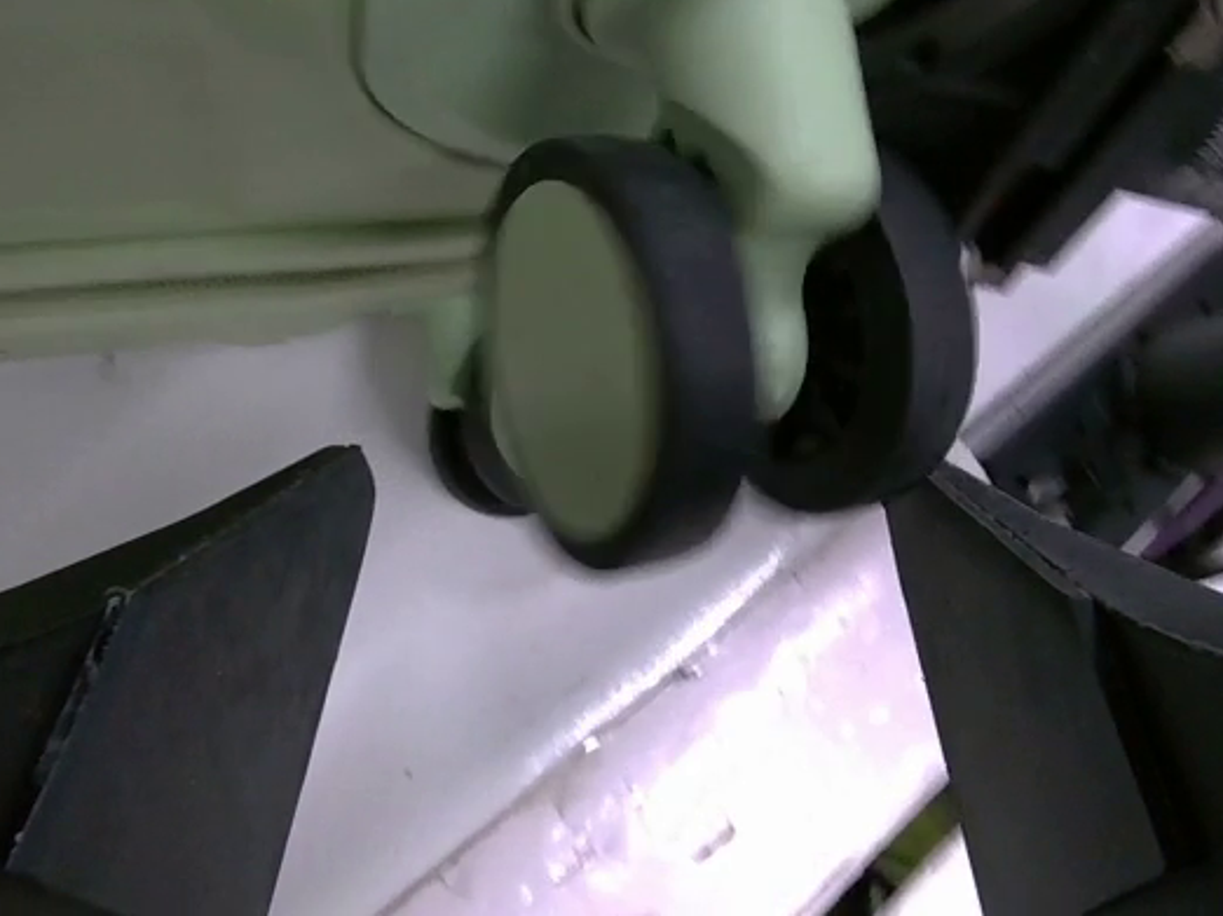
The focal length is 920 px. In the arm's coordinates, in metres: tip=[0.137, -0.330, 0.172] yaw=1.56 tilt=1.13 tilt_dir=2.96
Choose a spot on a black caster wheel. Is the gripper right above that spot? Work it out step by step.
Black caster wheel: at (612, 343)
Going straight down, the gripper lands at: (474, 514)
Error right in the picture ≈ -0.019 m, after correcting for the viewing angle (in raw pixels, the point is right of the landing spot)
Error up in the picture ≈ 0.008 m
Picture right, in the arm's axes = (cos(yaw), sin(yaw)) = (cos(1.56), sin(1.56)) = (0.011, 1.000)
Picture up, in the arm's axes = (-sin(yaw), cos(yaw)) = (-1.000, 0.011)
Move = error right × picture right + error up × picture up = -0.019 × (0.011, 1.000) + 0.008 × (-1.000, 0.011) = (-0.008, -0.019) m
Goal = tip + move = (0.137, -0.330) + (-0.008, -0.019) = (0.129, -0.349) m
Length of the move = √((-0.008)² + (-0.019)²) = 0.021 m
Lined up (within 0.02 m)? 0.021 ≥ 0.02, so no
